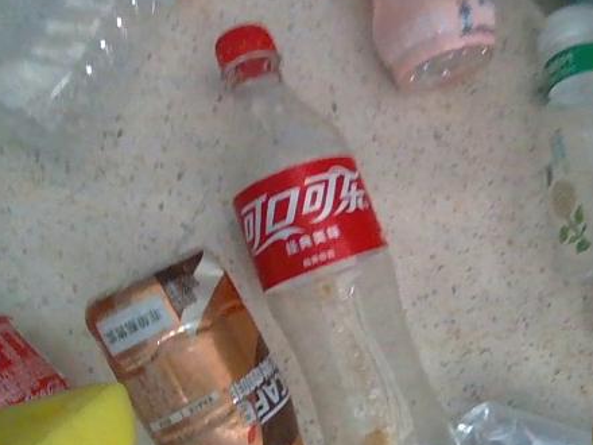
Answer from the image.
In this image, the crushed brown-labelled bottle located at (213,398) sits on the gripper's left.
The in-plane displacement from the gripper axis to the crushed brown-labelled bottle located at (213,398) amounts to 5.7 centimetres left and 7.8 centimetres down.
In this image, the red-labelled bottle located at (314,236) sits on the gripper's left.
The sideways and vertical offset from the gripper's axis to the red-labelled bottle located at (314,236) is 2.0 centimetres left and 3.3 centimetres down.
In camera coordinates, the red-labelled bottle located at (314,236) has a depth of 22.1 centimetres.
